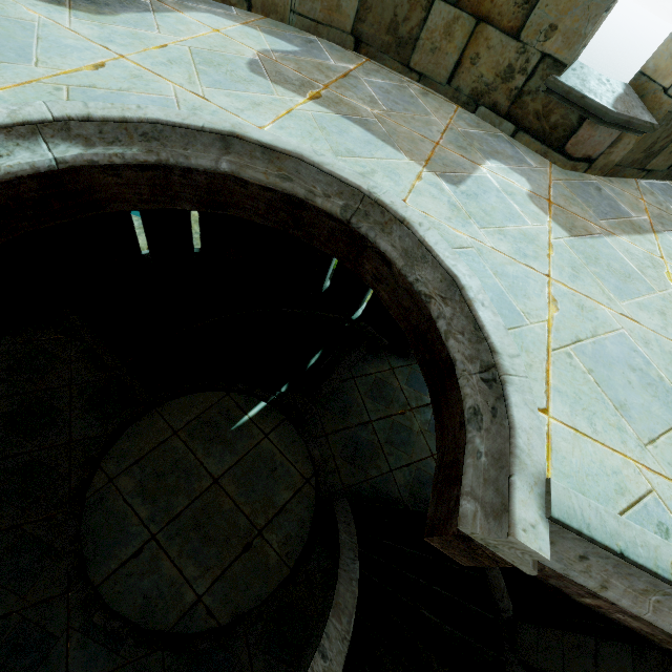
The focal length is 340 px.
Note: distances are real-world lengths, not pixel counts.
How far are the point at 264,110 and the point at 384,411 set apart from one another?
17.5 ft

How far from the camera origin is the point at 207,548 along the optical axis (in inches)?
185

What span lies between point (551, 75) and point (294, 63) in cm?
262

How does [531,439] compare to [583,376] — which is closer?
[531,439]

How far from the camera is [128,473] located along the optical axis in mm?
4926

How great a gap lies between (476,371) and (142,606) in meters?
5.07

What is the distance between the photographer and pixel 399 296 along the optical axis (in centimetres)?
257

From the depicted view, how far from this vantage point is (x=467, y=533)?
1535 mm

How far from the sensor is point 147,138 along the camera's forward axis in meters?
2.27

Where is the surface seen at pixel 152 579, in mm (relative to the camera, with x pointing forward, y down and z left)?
(4371, 3162, 2384)

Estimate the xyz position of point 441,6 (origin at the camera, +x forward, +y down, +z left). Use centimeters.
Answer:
(355, -347, -111)

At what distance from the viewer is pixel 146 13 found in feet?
10.3

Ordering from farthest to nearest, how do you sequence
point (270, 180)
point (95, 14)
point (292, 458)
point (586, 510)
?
point (292, 458)
point (95, 14)
point (270, 180)
point (586, 510)

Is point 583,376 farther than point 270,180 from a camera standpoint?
No

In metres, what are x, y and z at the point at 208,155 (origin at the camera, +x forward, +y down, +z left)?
(2.41, -1.29, 0.92)

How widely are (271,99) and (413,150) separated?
1318mm

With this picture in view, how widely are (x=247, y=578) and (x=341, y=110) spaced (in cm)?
578

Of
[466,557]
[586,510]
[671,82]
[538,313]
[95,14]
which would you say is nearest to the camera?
[586,510]

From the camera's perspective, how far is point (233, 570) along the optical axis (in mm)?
4641

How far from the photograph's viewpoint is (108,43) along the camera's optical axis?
2.66m

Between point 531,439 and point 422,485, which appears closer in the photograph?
point 531,439

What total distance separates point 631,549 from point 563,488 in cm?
33

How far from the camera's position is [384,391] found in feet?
22.5
